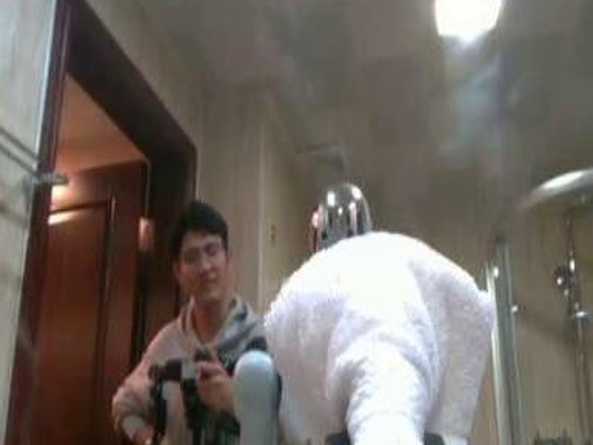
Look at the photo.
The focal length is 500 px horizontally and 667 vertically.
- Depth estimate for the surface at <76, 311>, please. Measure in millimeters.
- Close to 1661 mm.
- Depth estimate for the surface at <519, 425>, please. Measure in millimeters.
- Close to 2023 mm.
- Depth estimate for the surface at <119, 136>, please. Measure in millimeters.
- Close to 1778 mm.
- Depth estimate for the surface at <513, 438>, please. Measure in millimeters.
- Close to 2014 mm.
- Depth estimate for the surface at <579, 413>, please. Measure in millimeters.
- Close to 1948 mm.
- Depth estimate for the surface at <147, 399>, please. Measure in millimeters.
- Close to 1283 mm.
